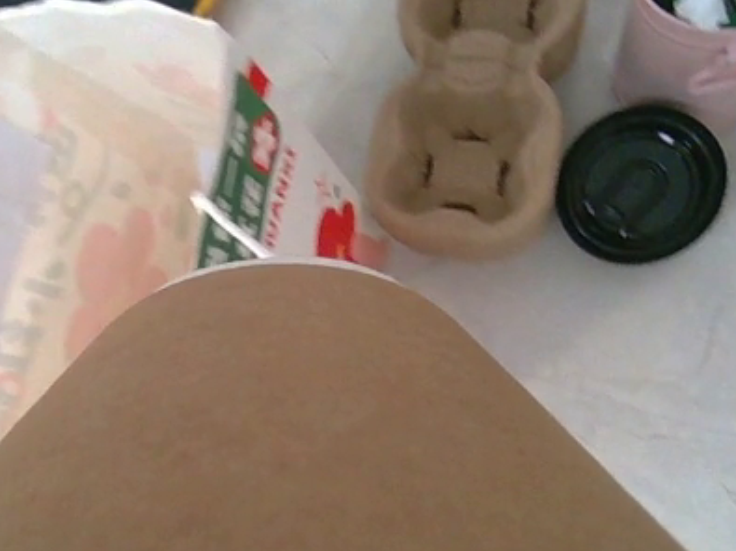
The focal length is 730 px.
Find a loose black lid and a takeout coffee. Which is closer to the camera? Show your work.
Loose black lid: at (641, 179), depth ≈ 43.3 cm
Takeout coffee: at (287, 492), depth ≈ 6.0 cm
Depths: 6.0 < 43.3
Closer to the camera: takeout coffee
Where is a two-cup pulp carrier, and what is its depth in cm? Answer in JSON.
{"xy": [474, 82], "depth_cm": 42.2}
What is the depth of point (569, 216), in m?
0.443
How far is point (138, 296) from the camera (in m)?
0.427
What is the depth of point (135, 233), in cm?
41.3
